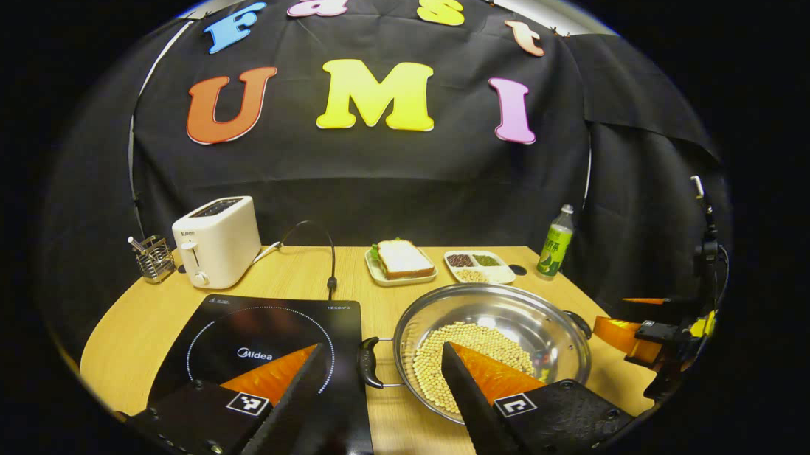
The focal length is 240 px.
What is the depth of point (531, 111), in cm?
58.0
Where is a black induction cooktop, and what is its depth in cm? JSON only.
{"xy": [240, 331], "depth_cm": 25.1}
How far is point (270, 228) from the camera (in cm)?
64.3
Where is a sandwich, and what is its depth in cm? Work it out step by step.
Pixel: (404, 263)
Edge pixels: (376, 260), (425, 256)
Size in the image = √((425 - 376)² + (260 - 256)²) = 49 px
Actual size ≈ 11.0 cm
Depth = focal length · actual size / size in the image = 240 · 11.0 / 49 = 53.9 cm
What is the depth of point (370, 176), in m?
0.633
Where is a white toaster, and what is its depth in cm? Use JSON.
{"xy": [217, 231], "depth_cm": 34.5}
